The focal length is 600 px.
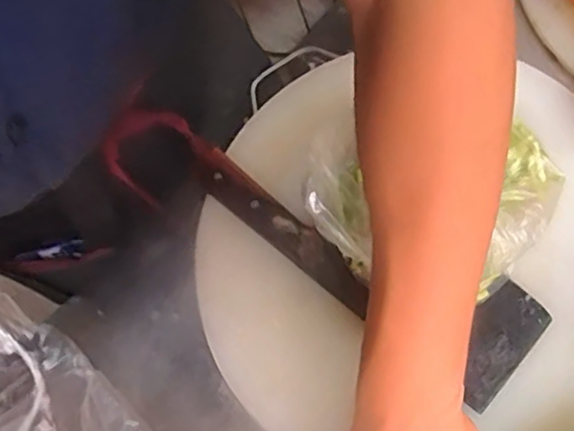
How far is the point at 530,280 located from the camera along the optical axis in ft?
1.481

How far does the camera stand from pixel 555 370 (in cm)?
43.8

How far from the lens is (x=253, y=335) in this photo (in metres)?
0.492

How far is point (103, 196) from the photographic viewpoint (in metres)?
0.502

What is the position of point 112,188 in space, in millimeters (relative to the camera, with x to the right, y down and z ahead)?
(-125, -18, 500)

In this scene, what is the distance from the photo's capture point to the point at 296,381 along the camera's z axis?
0.475 meters

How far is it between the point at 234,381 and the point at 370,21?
30.5cm

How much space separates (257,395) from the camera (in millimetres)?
481

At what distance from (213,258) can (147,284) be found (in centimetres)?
6.4

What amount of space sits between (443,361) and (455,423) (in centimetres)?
4.4

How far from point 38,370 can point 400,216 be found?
11.12 inches

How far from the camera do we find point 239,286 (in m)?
0.502

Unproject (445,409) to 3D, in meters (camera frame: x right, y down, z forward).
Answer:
(0.093, 0.114, 0.333)

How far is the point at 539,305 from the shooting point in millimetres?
447

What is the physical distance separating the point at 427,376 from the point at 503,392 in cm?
16.2

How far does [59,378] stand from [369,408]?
22.4 cm

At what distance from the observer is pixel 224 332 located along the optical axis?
0.500m

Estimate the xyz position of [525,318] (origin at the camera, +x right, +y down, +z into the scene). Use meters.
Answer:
(0.190, 0.083, 0.447)
